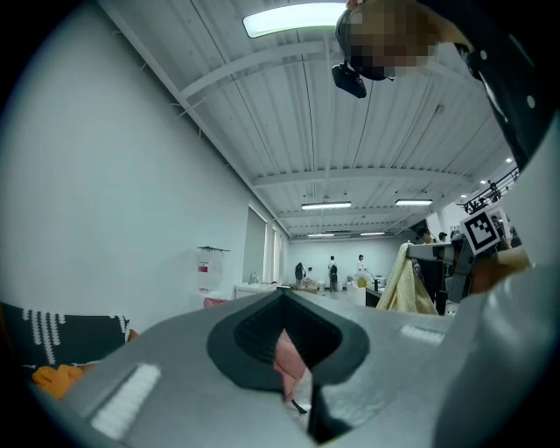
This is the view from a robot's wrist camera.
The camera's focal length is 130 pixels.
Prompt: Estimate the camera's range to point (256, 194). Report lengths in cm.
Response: ~284.6 cm.

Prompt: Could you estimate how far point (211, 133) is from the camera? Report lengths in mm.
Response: ~1363 mm.

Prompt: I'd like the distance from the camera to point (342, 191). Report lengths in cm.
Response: ~291.6 cm.

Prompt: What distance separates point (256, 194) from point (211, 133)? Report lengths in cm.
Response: ~160.0 cm.

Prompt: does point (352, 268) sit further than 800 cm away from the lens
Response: No.

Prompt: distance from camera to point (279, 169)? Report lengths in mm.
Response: ~2356 mm.

